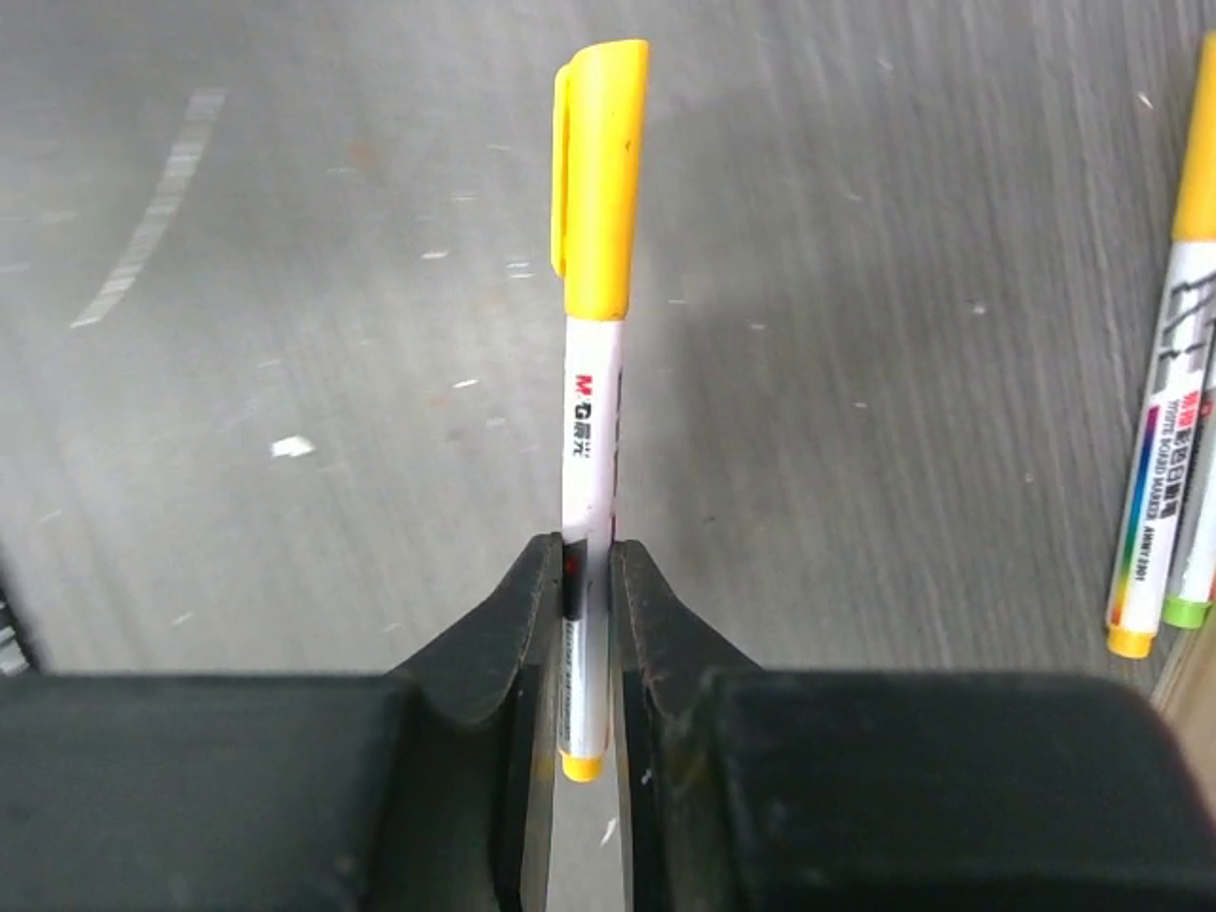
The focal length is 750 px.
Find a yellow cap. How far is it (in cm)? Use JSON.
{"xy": [601, 84], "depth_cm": 11.0}
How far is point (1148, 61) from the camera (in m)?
0.16
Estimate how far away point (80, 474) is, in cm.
23.2
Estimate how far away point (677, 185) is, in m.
0.18
